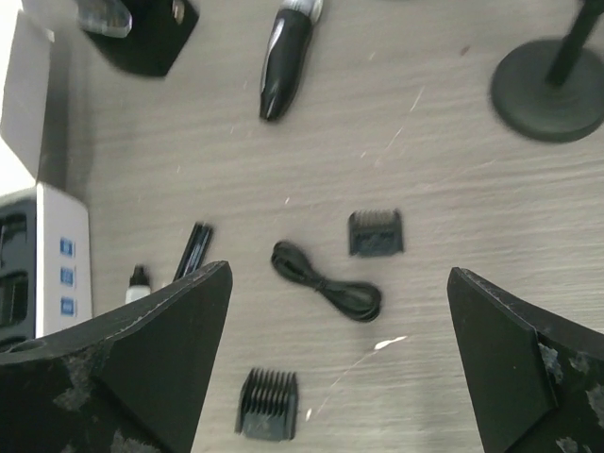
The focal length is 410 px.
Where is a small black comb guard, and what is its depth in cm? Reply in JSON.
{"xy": [267, 400], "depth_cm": 34.2}
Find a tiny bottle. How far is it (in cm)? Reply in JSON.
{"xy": [140, 282], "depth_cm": 38.8}
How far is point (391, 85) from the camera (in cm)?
42.0
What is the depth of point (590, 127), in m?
0.361
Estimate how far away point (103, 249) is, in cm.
42.0
